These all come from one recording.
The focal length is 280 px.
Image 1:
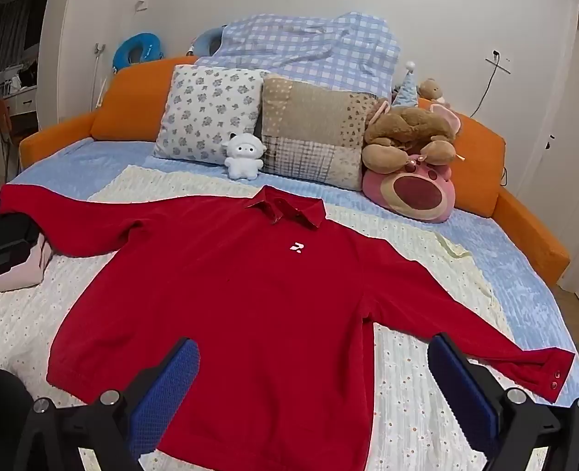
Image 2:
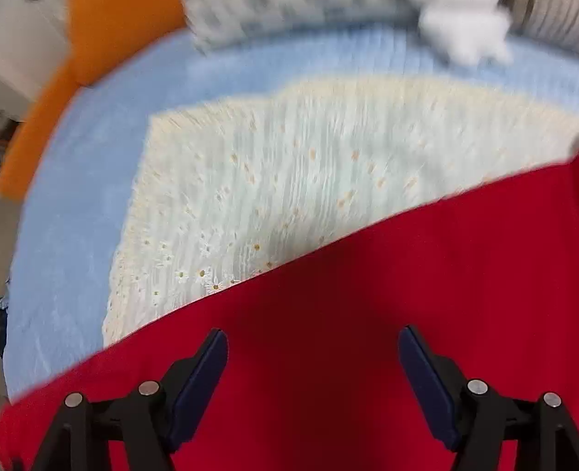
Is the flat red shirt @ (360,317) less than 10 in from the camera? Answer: yes
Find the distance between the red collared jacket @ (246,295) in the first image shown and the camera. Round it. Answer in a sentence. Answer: The red collared jacket @ (246,295) in the first image shown sits 17 in from the camera.
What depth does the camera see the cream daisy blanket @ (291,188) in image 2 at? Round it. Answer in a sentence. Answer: The depth of the cream daisy blanket @ (291,188) in image 2 is 9 in.
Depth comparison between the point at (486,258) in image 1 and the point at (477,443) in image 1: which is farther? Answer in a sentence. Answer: From the camera's viewpoint, the farther of the point at (486,258) in image 1 and the point at (477,443) in image 1 is the point at (486,258) in image 1.
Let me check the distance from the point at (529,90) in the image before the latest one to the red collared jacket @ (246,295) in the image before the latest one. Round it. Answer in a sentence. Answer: Taking depth into account, the point at (529,90) in the image before the latest one and the red collared jacket @ (246,295) in the image before the latest one are 63 in apart.
